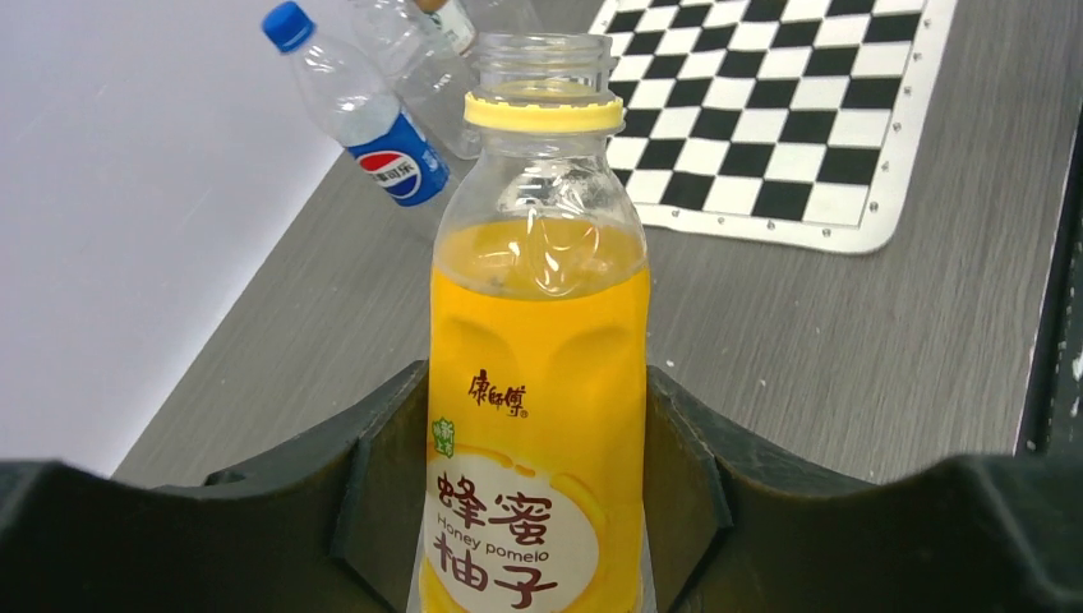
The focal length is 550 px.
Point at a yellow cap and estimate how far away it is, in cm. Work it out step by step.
Location: (566, 115)
Edges: (465, 107), (621, 107)
Size in the image = 621 - 465 = 156 px
Physical size ≈ 2.9 cm
Depth = focal length * physical size / size in the image = 550 * 2.9 / 156 = 10.2 cm
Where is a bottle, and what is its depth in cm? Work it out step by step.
Location: (531, 524)
Edges: (430, 321), (645, 328)
Size in the image = sqrt((645 - 430)^2 + (328 - 321)^2) = 215 px
Physical size ≈ 4.6 cm
Depth = focal length * physical size / size in the image = 550 * 4.6 / 215 = 11.8 cm
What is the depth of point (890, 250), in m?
0.362
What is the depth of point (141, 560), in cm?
4.4
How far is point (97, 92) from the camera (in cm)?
52.1
